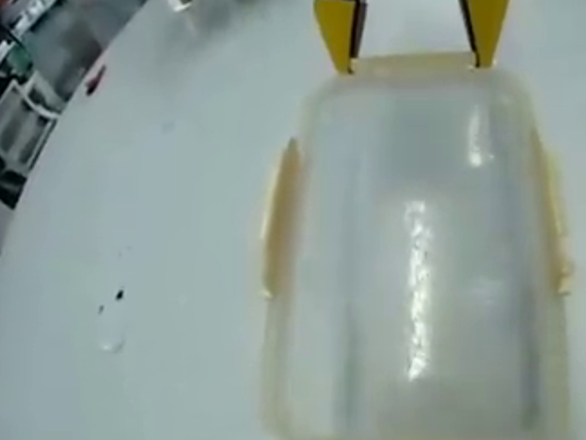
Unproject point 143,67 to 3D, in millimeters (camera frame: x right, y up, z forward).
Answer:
(-299, 290, 654)

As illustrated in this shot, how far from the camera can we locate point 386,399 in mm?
171

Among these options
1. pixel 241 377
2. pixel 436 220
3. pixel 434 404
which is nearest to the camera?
pixel 434 404

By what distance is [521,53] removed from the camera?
0.273 meters

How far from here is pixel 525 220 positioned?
18.6 cm

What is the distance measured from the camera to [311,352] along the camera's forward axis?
0.204 m

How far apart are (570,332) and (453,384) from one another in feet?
0.243

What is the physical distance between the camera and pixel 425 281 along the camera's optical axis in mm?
193

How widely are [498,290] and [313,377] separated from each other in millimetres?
110

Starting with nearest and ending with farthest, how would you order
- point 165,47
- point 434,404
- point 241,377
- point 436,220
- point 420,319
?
point 434,404 → point 420,319 → point 436,220 → point 241,377 → point 165,47

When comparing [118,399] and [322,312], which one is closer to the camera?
[322,312]

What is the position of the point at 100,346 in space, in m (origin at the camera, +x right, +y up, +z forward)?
(-0.206, -0.113, 0.345)

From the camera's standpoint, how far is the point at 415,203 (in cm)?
21.8

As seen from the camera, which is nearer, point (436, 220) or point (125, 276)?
point (436, 220)

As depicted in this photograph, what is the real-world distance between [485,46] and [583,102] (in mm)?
137

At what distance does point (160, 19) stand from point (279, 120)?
707mm

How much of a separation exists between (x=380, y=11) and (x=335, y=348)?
37.3cm

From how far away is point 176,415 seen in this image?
26.1 centimetres

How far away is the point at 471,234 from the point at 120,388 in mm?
318

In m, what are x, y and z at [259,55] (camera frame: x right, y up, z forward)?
(-0.053, 0.203, 0.449)

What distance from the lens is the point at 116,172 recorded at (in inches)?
19.01

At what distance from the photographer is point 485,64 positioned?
168mm

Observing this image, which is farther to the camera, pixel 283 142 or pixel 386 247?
pixel 283 142
